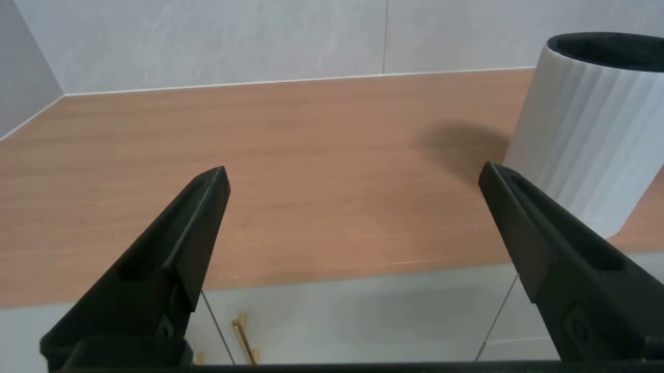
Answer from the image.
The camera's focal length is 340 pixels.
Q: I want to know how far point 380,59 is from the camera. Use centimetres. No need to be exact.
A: Roughly 83 centimetres.
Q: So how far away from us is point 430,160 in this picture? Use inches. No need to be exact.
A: The depth is 21 inches.
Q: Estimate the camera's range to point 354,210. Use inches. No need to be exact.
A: Roughly 17 inches from the viewpoint.
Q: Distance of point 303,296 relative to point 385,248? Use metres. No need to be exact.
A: Around 0.11 metres.
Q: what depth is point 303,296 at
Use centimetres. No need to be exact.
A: Depth: 39 centimetres.
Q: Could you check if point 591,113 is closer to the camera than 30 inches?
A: yes
